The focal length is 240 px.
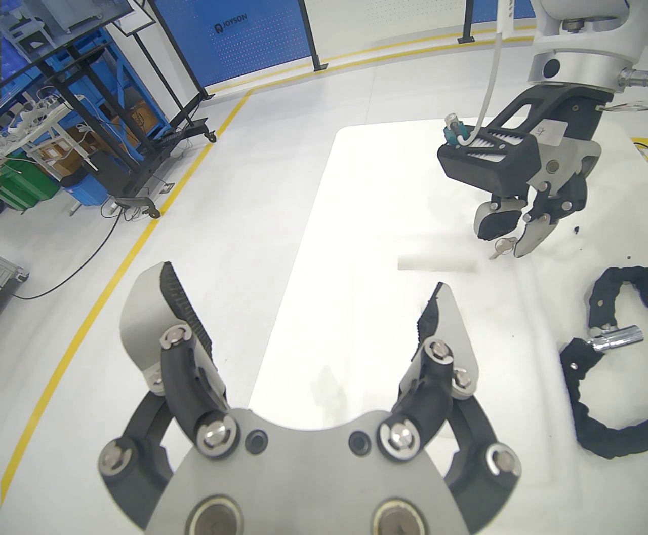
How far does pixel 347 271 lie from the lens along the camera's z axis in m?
0.35

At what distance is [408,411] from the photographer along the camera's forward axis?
67mm

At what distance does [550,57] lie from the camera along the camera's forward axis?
0.17 meters

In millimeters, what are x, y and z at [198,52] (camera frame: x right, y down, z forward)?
(-1316, -2594, 2697)

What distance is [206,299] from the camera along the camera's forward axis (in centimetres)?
122.2

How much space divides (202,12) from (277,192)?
2510 millimetres

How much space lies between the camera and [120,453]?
0.06 m

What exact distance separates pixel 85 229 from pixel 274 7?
2.77 meters

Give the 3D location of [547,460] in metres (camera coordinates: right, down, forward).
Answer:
(0.205, 0.163, 0.186)

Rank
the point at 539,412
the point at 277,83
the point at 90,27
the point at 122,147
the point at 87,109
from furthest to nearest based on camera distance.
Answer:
the point at 277,83, the point at 122,147, the point at 87,109, the point at 90,27, the point at 539,412

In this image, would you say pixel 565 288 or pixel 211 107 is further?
pixel 211 107

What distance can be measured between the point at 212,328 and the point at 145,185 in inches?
72.50

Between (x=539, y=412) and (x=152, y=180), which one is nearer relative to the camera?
(x=539, y=412)

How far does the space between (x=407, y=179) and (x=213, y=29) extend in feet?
11.17

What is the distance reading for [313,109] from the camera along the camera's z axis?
81.78 inches

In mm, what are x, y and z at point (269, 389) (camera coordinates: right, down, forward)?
(-51, 145, 298)

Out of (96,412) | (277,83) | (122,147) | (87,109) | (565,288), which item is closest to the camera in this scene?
(565,288)

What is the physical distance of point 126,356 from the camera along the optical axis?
3.797ft

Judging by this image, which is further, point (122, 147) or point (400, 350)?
point (122, 147)

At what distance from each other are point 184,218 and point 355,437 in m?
1.90

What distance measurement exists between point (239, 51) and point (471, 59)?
238.4cm

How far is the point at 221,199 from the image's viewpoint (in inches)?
66.38

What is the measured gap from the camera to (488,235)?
27.6 centimetres
